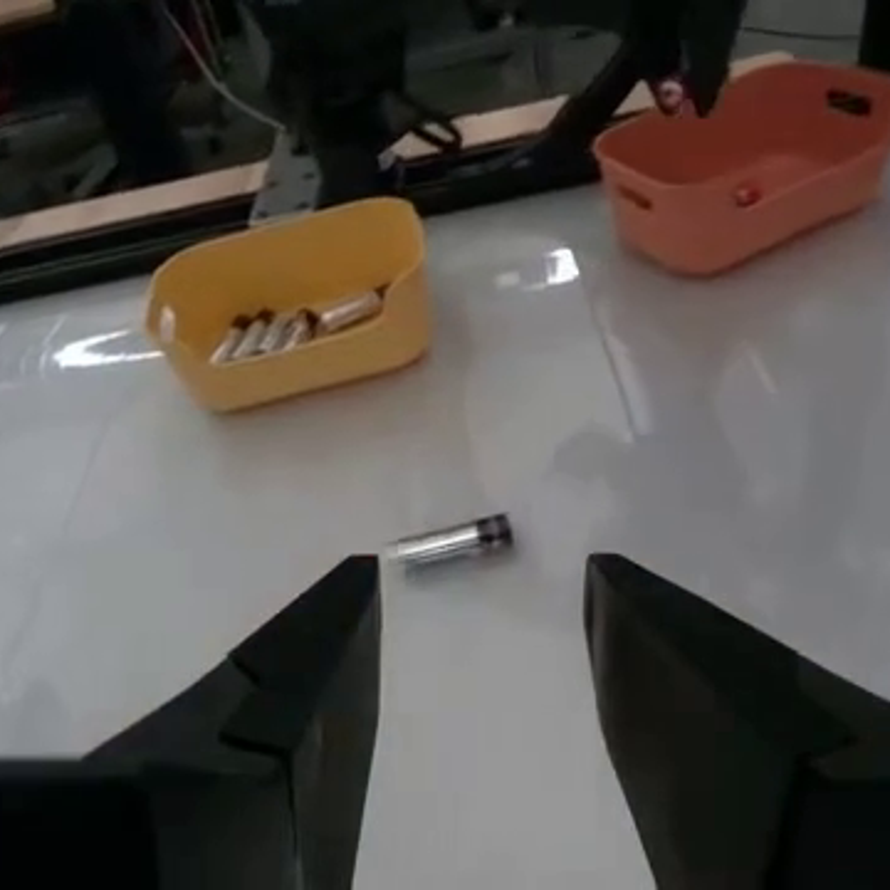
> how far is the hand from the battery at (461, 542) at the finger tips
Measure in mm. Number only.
216
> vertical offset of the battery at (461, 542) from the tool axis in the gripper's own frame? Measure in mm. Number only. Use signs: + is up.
-90
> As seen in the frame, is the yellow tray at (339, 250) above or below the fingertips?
above
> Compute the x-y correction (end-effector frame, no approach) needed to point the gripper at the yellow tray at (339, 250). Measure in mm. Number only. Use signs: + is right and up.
-49, 6
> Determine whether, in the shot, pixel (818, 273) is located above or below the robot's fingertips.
above
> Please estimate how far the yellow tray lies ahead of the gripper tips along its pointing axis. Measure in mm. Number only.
389
